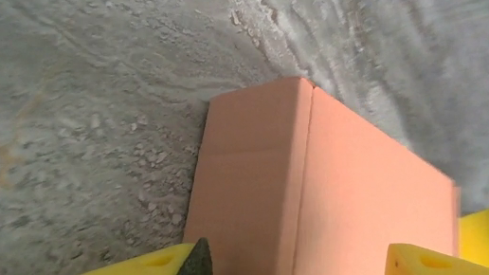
(1) Do you know how far the fingertips are from the box near <315, 209>?
Solution: 1.7 cm
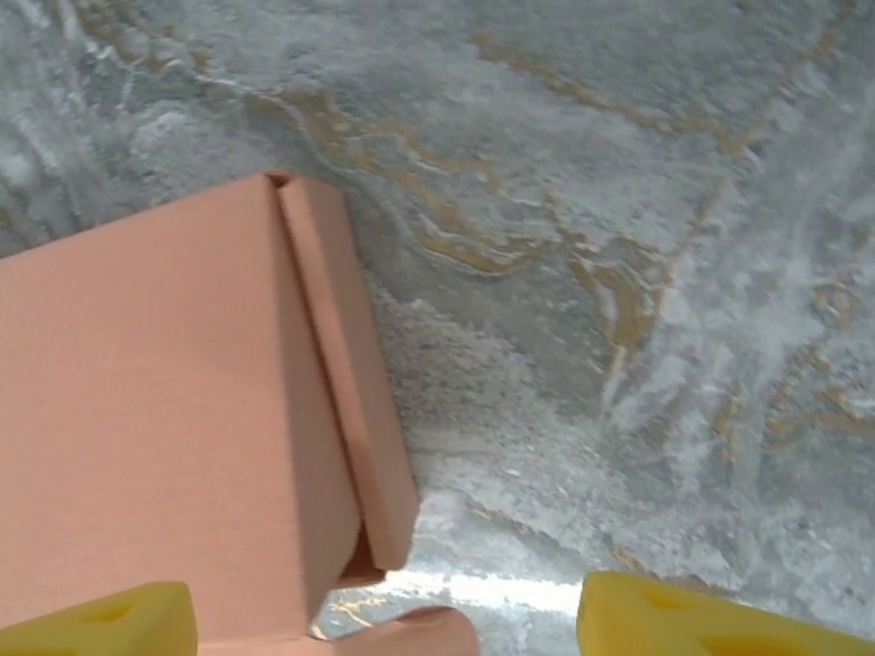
(2) Do you know how far the fingertips are from the box near <97, 452>?
Solution: 8.6 cm
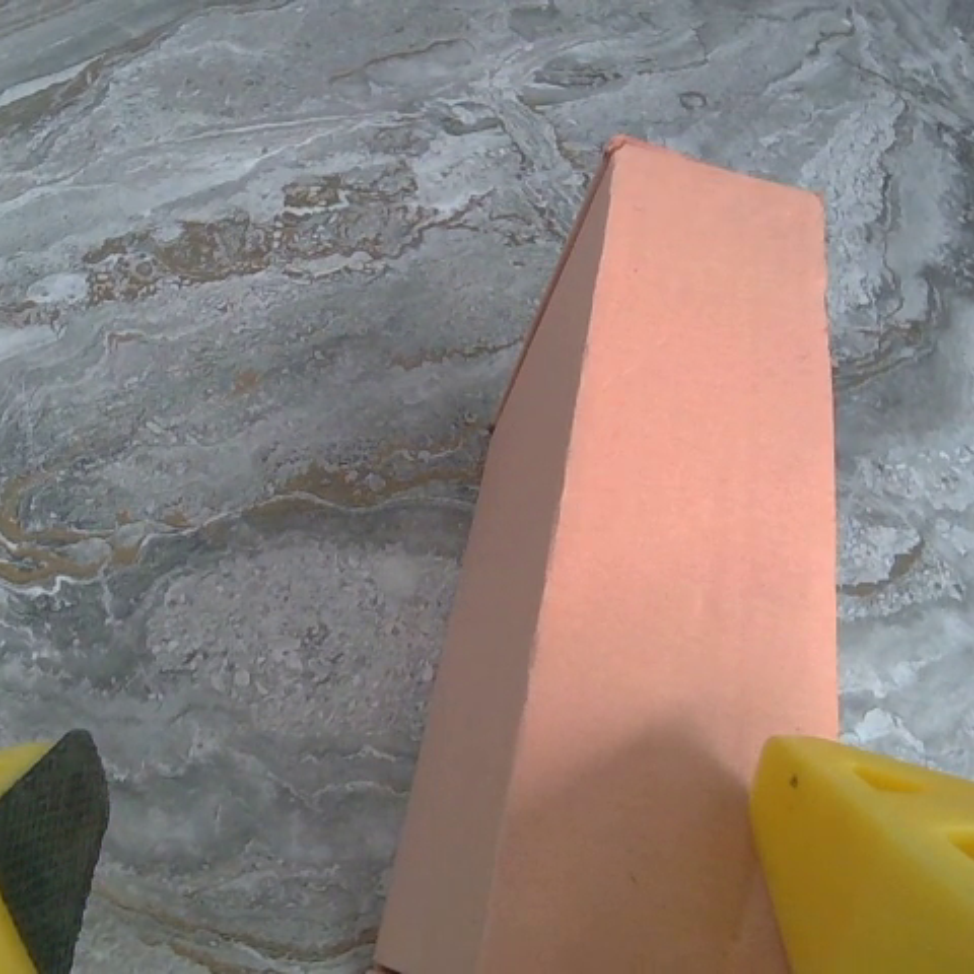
(3) Do you know how far the fingertips are from the paper box near <682, 571>?
Solution: 4.5 cm
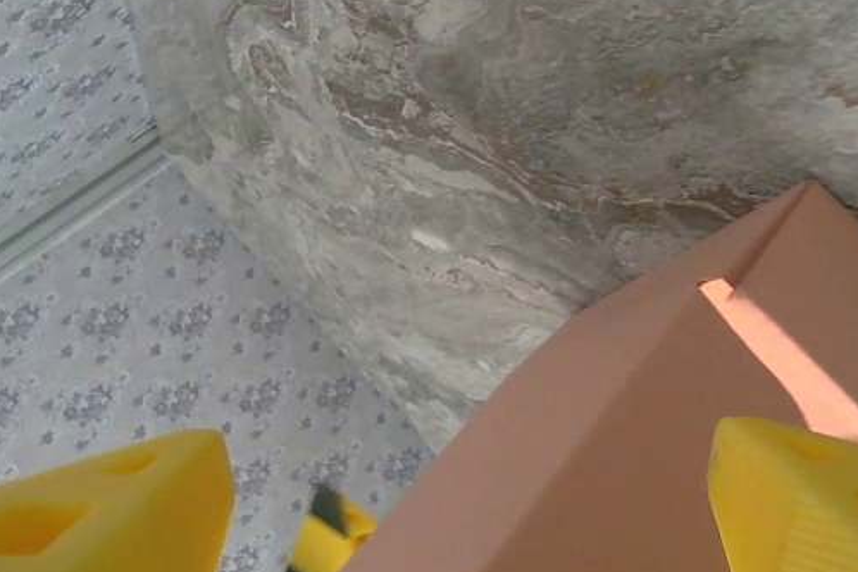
(4) Do you know how far the fingertips are from the paper box near <684, 440>?
Solution: 5.6 cm
